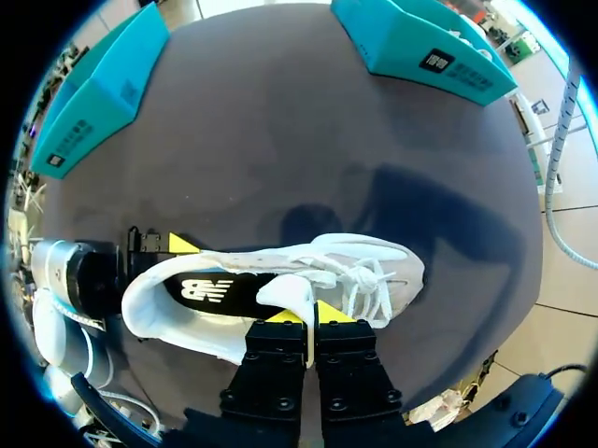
<question>depth from camera for the white tongue located at 289,293
a: 20.8 cm
b: 10.9 cm</question>
<answer>b: 10.9 cm</answer>
<question>how much further is point 254,212 than the insole located at 220,291 from the cam
a: 4.7 cm
b: 9.8 cm</question>
<answer>a: 4.7 cm</answer>
<question>How far is point 409,366 from where the picture was taken?
a: 23.4 cm
b: 36.2 cm</question>
<answer>a: 23.4 cm</answer>
<question>how far is the white tongue located at 289,293 from the insole located at 220,291 in real life
a: 6.3 cm
b: 2.5 cm
c: 4.0 cm
d: 9.9 cm</question>
<answer>d: 9.9 cm</answer>
<question>Taking depth into account, what's the distance between point 430,261 and point 166,346?
a: 57.3 cm
b: 40.8 cm
c: 29.1 cm
d: 20.7 cm</question>
<answer>b: 40.8 cm</answer>
<question>From where the camera is, is point 249,264 the more distant one compared to point 166,346?
a: No
b: Yes</question>
<answer>a: No</answer>
<question>Compare the depth of point 430,261 and point 365,250. Which is farther?
a: point 365,250
b: point 430,261</question>
<answer>b: point 430,261</answer>
